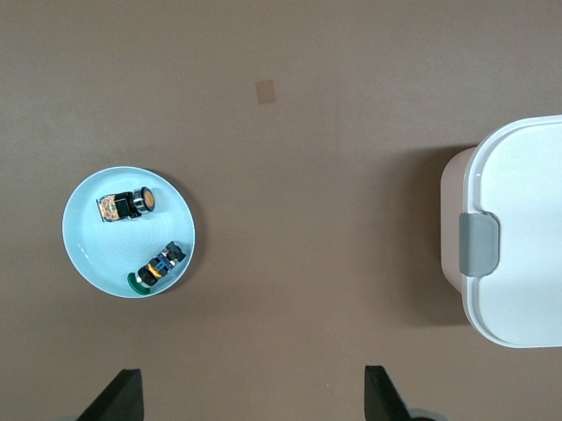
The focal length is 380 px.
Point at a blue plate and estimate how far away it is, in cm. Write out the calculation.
Location: (105, 249)
Opposite edges: (62, 232), (194, 232)
Apparent size = 194 − 62 = 132 px
True size ≈ 18.6 cm
Distance from the camera = focal length × true size ÷ apparent size = 380 × 18.6 ÷ 132 = 53.5 cm
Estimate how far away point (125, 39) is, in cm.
49.4
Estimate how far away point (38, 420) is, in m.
0.59
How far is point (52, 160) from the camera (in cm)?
52.5
